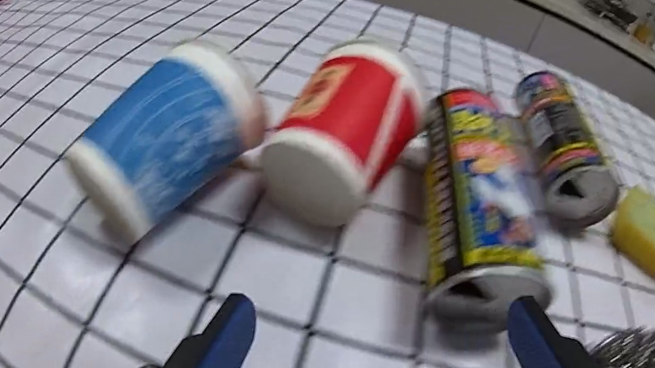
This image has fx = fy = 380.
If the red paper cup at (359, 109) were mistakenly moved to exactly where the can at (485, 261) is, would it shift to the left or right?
Right.
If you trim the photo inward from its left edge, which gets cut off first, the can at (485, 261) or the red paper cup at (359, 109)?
The red paper cup.
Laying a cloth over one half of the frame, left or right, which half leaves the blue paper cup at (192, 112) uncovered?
Right.
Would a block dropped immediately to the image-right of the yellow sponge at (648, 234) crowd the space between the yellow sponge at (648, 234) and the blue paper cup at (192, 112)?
No.
